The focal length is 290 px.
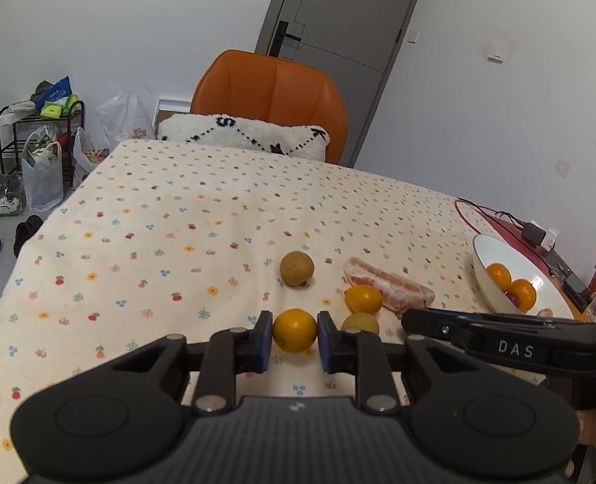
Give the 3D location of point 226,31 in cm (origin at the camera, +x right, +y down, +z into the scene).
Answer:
(-40.7, -121.6, 131.0)

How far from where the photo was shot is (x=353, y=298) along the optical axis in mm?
213

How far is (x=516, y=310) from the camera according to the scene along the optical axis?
0.734 feet

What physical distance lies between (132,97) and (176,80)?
0.305 meters

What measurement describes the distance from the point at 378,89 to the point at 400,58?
281 millimetres

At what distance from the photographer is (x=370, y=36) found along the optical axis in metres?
1.494

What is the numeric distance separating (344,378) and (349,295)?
68mm

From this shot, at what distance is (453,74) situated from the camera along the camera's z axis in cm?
115.8

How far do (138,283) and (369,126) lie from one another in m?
2.012

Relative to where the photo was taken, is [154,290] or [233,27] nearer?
[154,290]

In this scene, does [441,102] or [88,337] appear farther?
[441,102]

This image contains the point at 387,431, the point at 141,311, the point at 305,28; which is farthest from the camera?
the point at 305,28

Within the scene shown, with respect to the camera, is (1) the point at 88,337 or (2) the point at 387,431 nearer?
(2) the point at 387,431

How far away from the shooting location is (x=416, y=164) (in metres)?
1.455

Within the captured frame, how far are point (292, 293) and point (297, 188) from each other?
187mm

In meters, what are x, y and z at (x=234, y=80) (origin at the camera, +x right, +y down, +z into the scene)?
(-0.179, -0.460, 0.724)

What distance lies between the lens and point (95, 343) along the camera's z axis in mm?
130

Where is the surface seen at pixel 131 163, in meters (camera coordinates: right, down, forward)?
(-0.205, -0.098, 0.308)

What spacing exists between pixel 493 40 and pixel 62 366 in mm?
1663

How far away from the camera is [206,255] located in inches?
8.70

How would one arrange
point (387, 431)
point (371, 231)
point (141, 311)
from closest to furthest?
point (387, 431) → point (141, 311) → point (371, 231)

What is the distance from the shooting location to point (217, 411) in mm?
56

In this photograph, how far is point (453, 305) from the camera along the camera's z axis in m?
0.264
